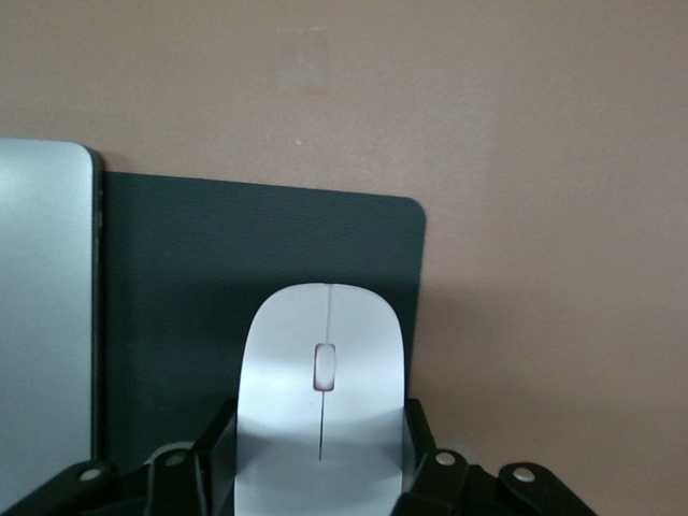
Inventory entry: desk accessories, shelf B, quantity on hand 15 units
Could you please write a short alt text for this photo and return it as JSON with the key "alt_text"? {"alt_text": "A white computer mouse between black gripper fingers, with a dark mat and a silver flat object on a tan surface"}
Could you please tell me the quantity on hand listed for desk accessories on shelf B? The quantity on hand is 15 units.
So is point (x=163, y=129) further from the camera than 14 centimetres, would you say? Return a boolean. True
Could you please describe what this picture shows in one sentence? The picture shows a white computer mouse between two black gripper fingers, with a dark mat beneath it and a silver, flat object with a rounded corner to the left, all on a tan surface.
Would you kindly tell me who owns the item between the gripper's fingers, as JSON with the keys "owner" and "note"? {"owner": null, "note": "I'm sorry, but the photo does not show who owns it."}
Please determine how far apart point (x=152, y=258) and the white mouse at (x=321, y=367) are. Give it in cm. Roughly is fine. The vector from point (x=152, y=258) to the white mouse at (x=321, y=367) has a length of 10 centimetres.
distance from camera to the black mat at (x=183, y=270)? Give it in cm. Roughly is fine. The distance from the camera to the black mat at (x=183, y=270) is 20 centimetres.
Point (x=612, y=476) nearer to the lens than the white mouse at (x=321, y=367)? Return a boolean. False
